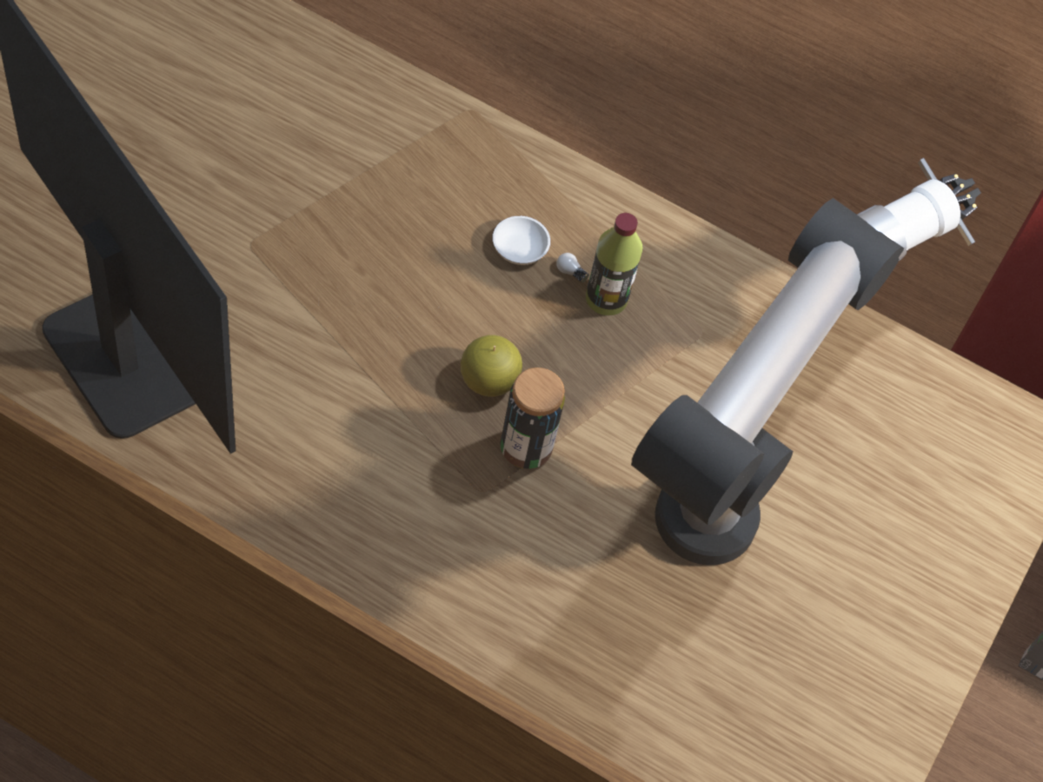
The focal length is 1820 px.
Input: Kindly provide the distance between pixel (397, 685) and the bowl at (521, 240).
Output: 0.83 meters
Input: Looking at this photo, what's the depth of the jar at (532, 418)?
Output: 2.29 meters
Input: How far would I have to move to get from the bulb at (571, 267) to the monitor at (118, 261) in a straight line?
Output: 0.66 meters
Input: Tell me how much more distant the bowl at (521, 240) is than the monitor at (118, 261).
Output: 0.40 meters
